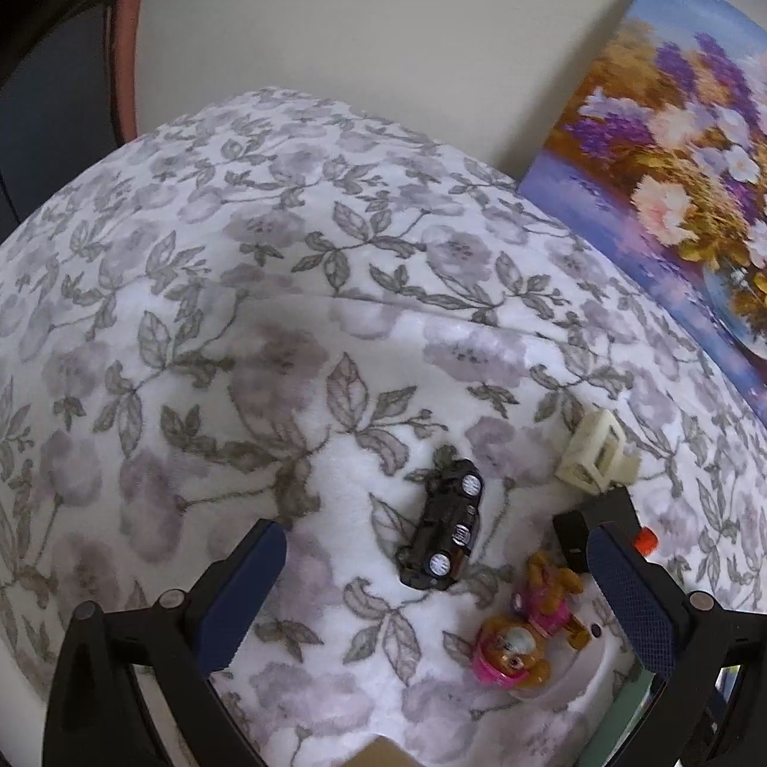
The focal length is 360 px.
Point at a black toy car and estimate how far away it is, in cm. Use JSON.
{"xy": [445, 525], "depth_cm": 17.2}
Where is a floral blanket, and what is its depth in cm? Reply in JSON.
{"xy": [192, 354], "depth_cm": 19.1}
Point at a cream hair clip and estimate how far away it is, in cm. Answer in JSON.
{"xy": [596, 455], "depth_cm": 21.0}
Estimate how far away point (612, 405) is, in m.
0.269
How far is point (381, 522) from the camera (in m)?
0.190
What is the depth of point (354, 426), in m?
0.206
